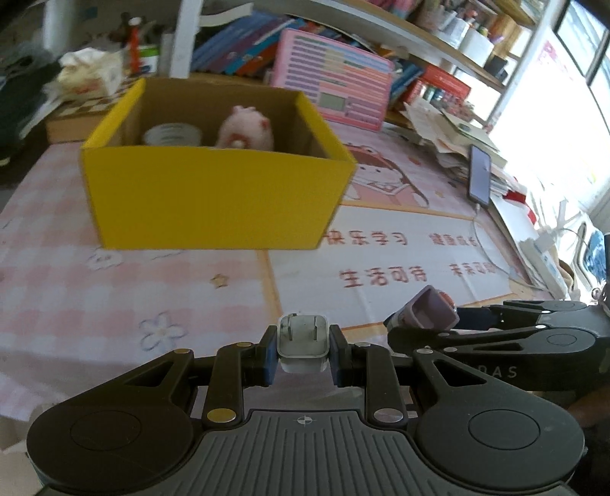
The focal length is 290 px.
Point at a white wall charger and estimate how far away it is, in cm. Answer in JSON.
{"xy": [303, 342], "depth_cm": 13.0}
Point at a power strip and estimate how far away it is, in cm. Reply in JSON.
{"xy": [541, 260], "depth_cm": 48.3}
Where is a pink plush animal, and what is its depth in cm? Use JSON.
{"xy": [248, 130], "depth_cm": 30.5}
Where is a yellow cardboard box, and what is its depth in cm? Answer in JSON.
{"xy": [214, 198], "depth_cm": 23.3}
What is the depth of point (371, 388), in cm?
7.2
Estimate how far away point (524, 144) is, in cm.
113.9
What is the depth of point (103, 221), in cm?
21.1
